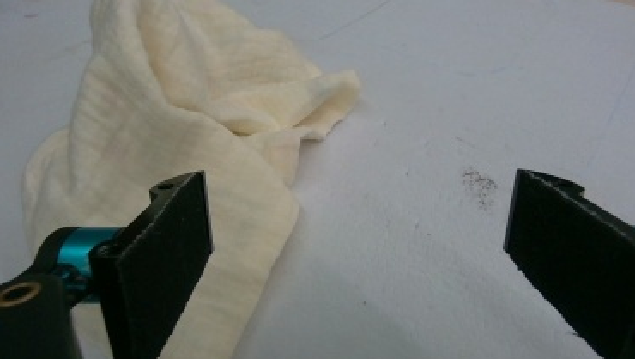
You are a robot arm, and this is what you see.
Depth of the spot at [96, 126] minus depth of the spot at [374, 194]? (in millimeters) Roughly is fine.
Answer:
-32
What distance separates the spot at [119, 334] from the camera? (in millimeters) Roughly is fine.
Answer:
64
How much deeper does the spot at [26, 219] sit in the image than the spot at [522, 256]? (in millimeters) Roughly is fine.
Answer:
83
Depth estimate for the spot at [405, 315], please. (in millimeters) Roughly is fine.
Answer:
145
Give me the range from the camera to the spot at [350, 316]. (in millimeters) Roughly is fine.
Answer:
145
